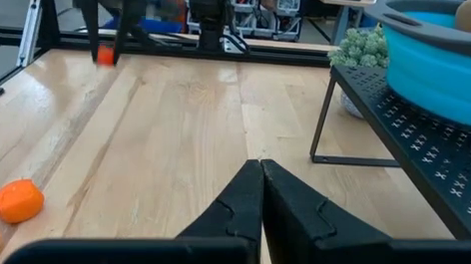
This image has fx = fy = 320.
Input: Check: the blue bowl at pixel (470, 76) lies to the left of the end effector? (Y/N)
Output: N.
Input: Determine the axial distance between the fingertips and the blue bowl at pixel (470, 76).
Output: Around 12.7 cm forward.
